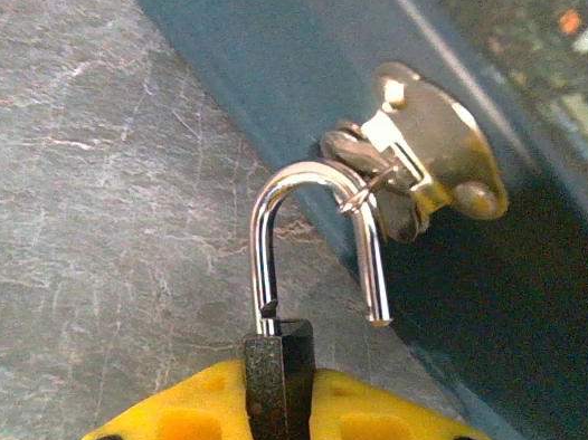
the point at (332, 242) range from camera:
4.4 inches.
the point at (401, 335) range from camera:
4.4 inches.
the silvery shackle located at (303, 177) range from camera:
2.9 inches.
